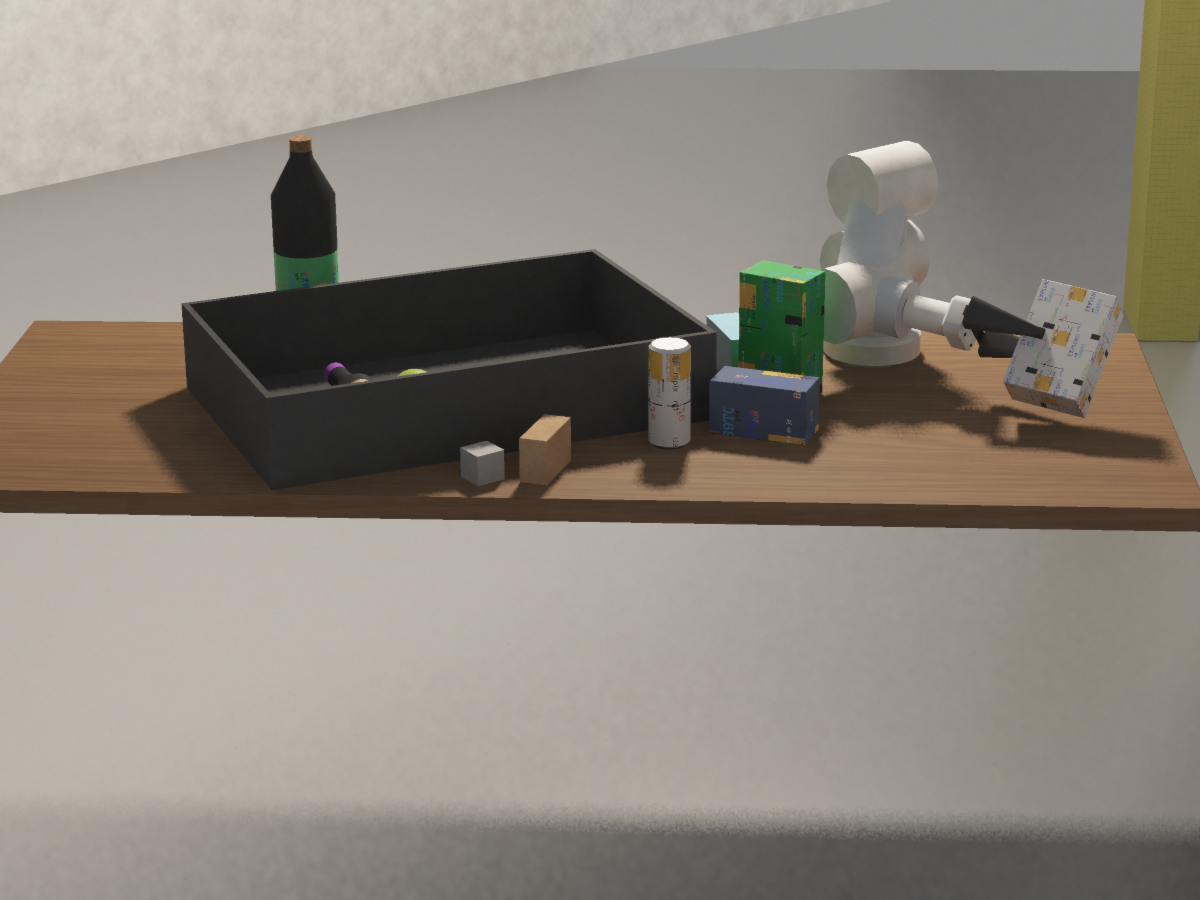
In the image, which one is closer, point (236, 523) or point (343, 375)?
point (343, 375)

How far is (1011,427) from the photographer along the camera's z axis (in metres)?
3.39

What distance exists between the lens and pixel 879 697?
4038 mm

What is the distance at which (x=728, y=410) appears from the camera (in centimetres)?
336.0

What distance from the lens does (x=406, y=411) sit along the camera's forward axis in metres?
3.25

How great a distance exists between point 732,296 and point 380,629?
1853 mm

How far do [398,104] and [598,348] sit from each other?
169.77 inches

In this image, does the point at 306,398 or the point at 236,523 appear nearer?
the point at 306,398

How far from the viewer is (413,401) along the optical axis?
127.75 inches

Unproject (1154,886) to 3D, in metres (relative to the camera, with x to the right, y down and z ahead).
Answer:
(0.741, 0.583, 3.514)

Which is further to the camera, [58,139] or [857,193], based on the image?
[58,139]

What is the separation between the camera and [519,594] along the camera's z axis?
440.1 centimetres

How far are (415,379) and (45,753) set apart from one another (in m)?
1.03

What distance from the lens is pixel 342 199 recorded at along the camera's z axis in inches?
261.54

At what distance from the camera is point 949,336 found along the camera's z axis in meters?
3.44

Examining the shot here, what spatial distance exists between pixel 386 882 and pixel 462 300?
2.642 ft

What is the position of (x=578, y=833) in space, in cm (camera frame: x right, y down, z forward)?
(-3.0, 53.3, 365.5)
